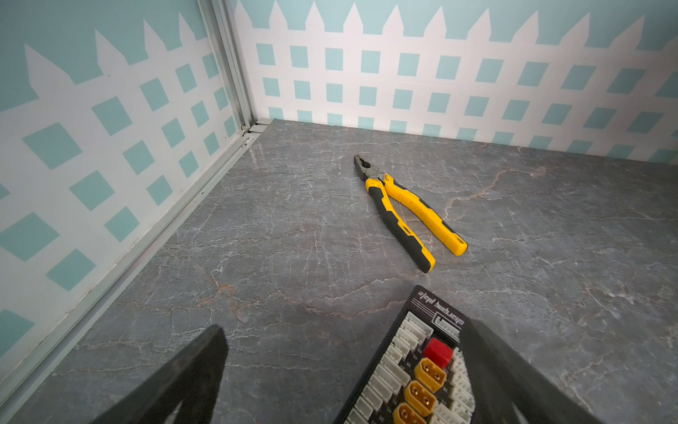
Point (141, 297) lies at roughly 20.6 cm from the camera.
The direct distance between point (116, 14) and point (582, 38) works out to 55.8 cm.
A string stretched from point (577, 348) to point (389, 281) would measure 14.6 cm.
The distance from the camera to point (487, 215) is 27.5 cm.
